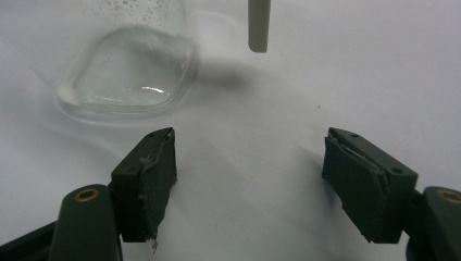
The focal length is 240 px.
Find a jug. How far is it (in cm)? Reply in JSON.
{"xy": [108, 50], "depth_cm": 14.8}
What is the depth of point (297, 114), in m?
0.12
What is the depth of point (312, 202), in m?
0.10
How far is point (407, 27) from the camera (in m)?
0.16
